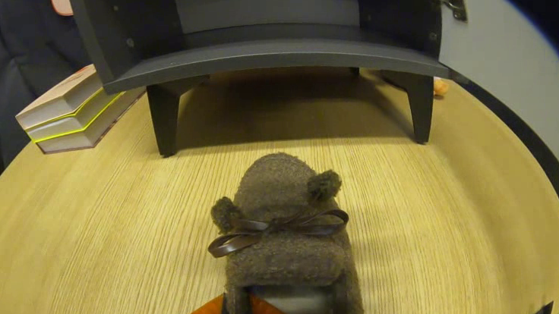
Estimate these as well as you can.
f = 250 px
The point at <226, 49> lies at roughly 20.6 cm from the camera.
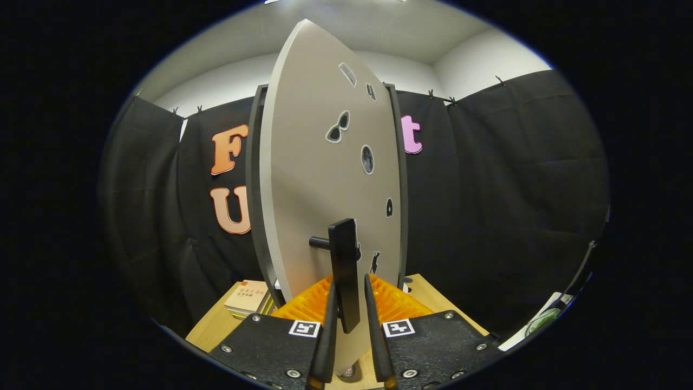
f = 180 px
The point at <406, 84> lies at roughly 93.0 cm from the camera.
